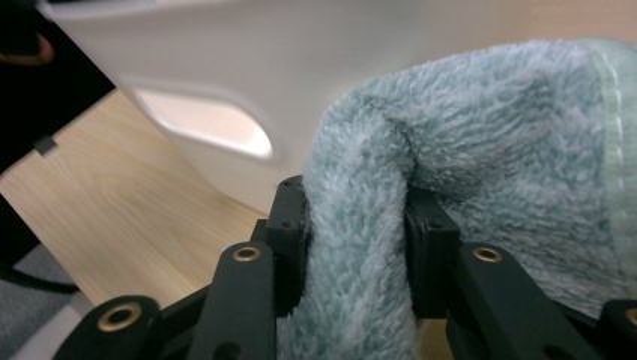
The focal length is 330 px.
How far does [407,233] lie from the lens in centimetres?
8.0

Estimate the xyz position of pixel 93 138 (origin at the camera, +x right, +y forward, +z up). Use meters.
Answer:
(-0.265, 0.383, 0.048)

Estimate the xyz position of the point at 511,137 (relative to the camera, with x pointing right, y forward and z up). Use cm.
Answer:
(4.4, 7.4, 1.0)

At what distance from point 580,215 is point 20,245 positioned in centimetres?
145.3

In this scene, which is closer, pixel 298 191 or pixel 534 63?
pixel 534 63

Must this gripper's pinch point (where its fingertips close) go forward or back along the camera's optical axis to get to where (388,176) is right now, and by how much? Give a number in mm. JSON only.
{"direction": "back", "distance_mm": 33}

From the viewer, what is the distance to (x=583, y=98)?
2.71 inches

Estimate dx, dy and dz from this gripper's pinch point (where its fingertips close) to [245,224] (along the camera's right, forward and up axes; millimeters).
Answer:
(-59, 114, -24)

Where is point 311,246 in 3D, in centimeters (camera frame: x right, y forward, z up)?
(-0.2, 7.9, -1.6)

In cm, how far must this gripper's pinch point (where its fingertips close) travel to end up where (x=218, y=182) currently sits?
14.4

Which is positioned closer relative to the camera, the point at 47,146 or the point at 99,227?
the point at 99,227

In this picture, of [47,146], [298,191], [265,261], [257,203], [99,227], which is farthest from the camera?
[47,146]

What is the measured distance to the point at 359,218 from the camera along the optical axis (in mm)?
77

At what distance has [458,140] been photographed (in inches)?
2.99

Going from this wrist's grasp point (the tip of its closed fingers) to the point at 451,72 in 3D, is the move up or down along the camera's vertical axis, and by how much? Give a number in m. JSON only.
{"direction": "up", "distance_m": 0.032}

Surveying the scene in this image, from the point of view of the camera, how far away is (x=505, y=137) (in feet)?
0.243

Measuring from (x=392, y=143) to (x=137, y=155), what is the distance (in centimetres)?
32.0

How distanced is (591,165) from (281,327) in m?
0.077

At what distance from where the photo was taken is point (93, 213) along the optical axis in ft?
0.939

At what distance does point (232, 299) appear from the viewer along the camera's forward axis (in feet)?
0.183

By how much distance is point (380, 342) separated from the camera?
0.228 ft

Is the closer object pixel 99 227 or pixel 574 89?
pixel 574 89

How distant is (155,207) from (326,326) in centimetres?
23.9

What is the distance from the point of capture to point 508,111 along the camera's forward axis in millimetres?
73

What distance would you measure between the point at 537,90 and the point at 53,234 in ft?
1.176

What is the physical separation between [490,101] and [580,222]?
1.34 inches

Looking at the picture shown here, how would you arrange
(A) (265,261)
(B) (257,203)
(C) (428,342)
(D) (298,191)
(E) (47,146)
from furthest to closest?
(E) (47,146), (B) (257,203), (C) (428,342), (D) (298,191), (A) (265,261)
